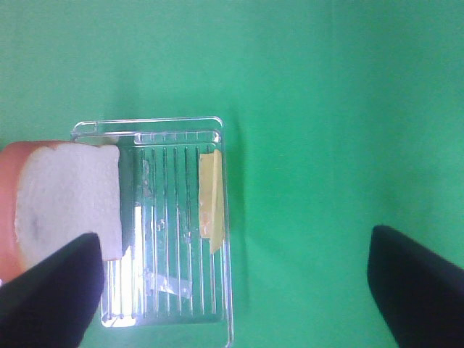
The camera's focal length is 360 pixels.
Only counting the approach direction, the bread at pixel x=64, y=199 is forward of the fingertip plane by 13.5 cm.
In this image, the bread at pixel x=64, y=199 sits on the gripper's left.
